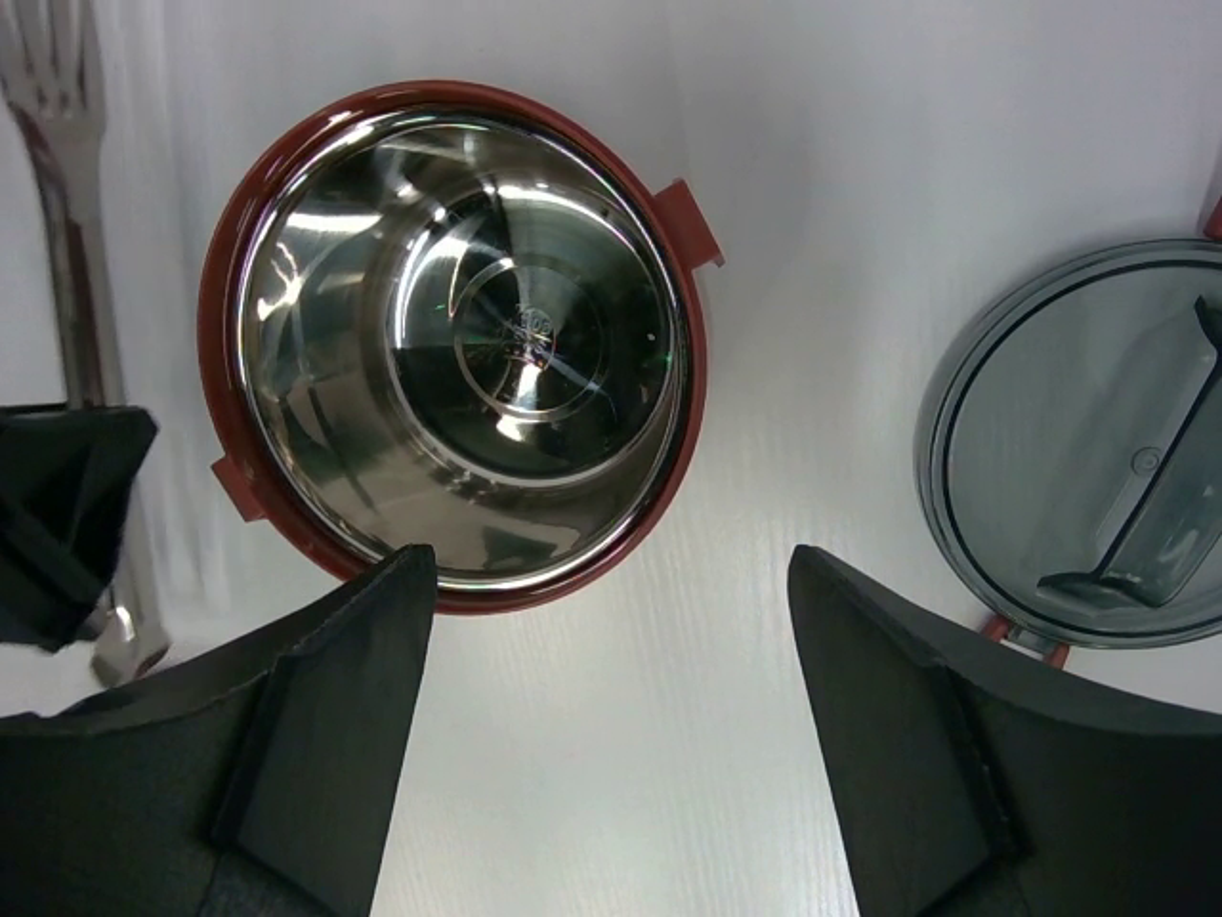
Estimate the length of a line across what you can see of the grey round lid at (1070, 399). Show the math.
Actual size ≈ 13.5 cm
Endpoints: (1070, 264), (1070, 640)
Size in the image = 640 - 264 = 376 px
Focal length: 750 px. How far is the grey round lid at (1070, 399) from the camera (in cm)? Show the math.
Distance from the camera = focal length · actual size / size in the image = 750 · 13.5 / 376 = 26.9 cm
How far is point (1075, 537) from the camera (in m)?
0.267
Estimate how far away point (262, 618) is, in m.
0.342
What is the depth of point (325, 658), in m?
0.095
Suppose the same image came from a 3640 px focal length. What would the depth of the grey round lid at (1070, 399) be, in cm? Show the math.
Distance from the camera = focal length · actual size / size in the image = 3640 · 13.5 / 376 = 130.7 cm
